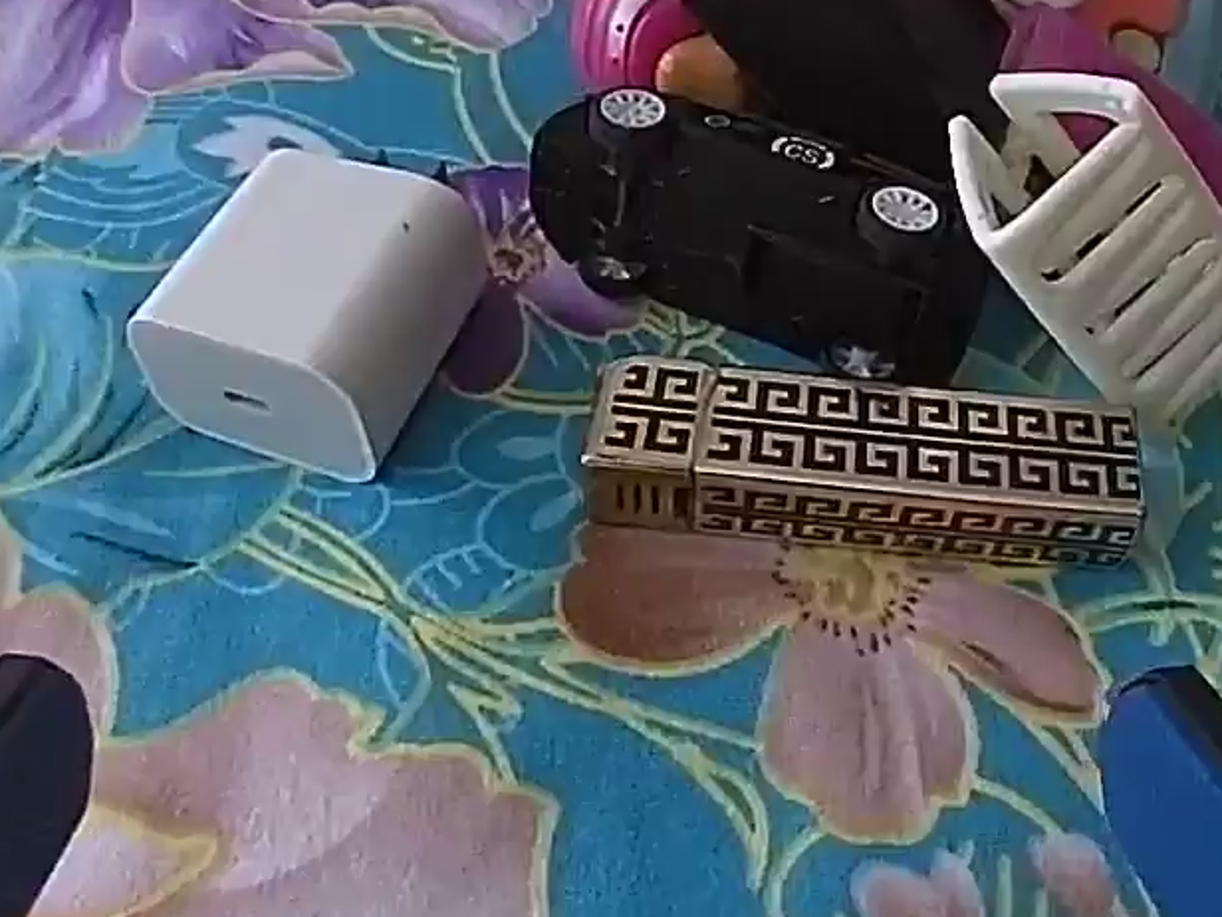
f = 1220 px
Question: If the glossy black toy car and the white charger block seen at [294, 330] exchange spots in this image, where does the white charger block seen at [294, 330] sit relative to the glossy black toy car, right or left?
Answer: right

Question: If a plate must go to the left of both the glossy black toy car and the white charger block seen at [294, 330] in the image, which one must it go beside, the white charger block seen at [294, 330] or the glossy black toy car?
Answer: the white charger block

